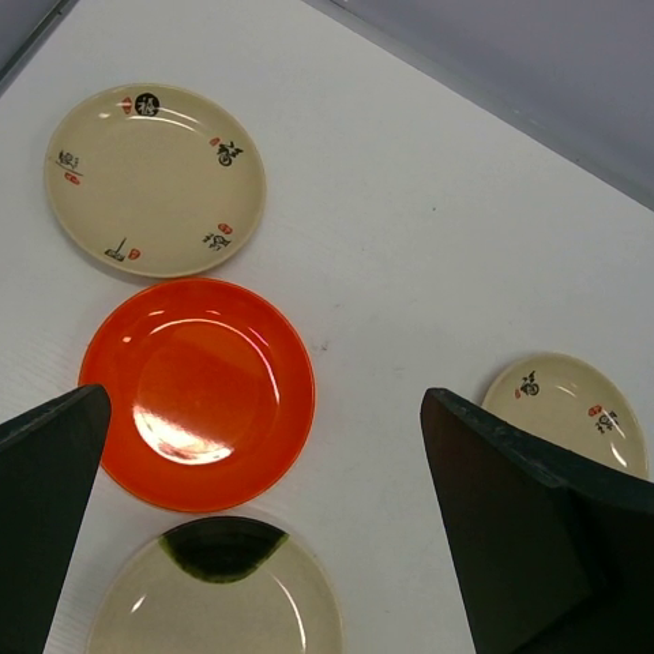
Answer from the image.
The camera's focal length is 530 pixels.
Is the orange plate seen at (203, 368) closer to the image's right edge than to its left edge?
No
What sign is the cream plate seen at (222, 585)'s horizontal offset from centre if leftward counts as positive, positive or negative?
Positive
Sorting detections by x descending, would the orange plate seen at (203, 368) come before or after an object sitting exactly at the image centre?
After
